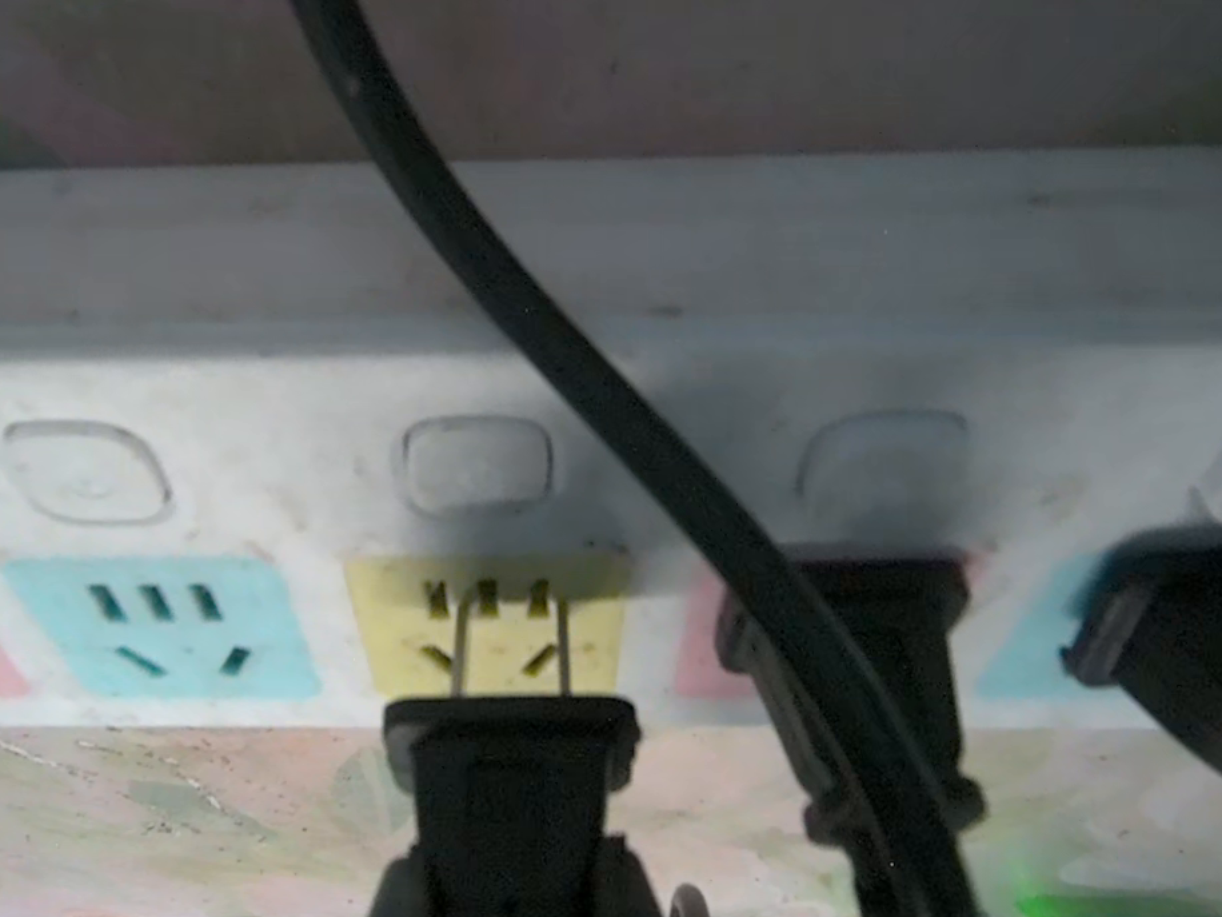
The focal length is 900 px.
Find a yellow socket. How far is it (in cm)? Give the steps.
Pixel: (388, 642)
Endpoints: (358, 627), (623, 621)
Size in pixels = √((623 - 358)² + (627 - 621)²) = 265 px
Physical size ≈ 3.1 cm
Distance from the camera = focal length × physical size / size in pixels = 900 × 3.1 / 265 = 10.5 cm
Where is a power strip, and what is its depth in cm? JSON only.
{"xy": [168, 351], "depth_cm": 8.2}
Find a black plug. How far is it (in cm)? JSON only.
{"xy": [508, 752], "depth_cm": 8.9}
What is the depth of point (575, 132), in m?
0.103
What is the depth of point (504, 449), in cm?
8.7
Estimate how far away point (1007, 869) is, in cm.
26.8
